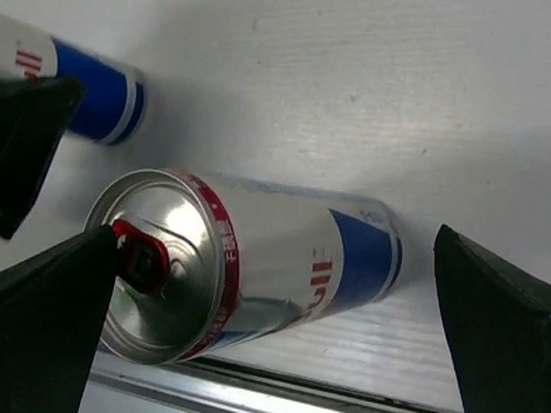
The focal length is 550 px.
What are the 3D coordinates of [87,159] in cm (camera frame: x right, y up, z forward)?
(-11.8, 3.0, 35.2)

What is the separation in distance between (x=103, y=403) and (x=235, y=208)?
0.791ft

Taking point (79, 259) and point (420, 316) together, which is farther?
point (420, 316)

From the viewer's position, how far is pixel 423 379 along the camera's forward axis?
0.793ft

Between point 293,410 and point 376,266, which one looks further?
point 293,410

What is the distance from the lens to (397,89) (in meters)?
0.25

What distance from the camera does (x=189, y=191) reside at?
0.470ft

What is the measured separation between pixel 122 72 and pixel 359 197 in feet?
0.53

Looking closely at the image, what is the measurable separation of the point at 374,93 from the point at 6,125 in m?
0.17

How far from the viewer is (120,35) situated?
0.34 metres

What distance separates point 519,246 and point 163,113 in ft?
0.67

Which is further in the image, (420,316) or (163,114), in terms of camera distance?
(163,114)

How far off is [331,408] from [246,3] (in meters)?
0.21

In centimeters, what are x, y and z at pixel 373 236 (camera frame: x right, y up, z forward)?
(3.8, -1.2, 21.7)

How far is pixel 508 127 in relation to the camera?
0.748 ft

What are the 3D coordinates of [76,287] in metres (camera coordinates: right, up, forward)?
(-0.044, -0.018, 0.126)

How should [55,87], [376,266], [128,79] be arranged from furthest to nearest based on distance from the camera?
[128,79]
[55,87]
[376,266]

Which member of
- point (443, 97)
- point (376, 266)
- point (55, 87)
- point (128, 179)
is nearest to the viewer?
point (128, 179)

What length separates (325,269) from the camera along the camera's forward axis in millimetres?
177

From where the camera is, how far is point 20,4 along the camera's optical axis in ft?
1.31

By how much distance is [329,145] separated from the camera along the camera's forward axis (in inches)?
10.58

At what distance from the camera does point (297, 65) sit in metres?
0.28

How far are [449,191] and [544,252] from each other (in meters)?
0.04
